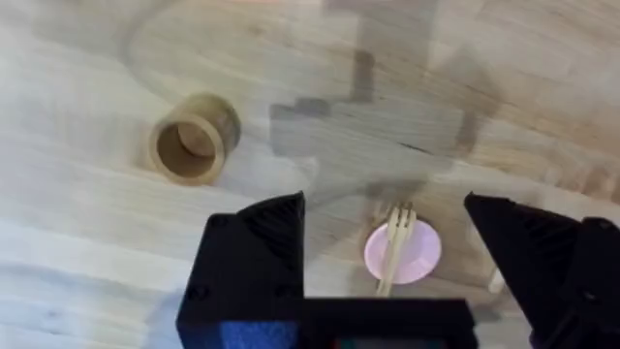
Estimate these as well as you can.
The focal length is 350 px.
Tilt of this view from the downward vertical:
22°
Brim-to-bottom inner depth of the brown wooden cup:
49 millimeters
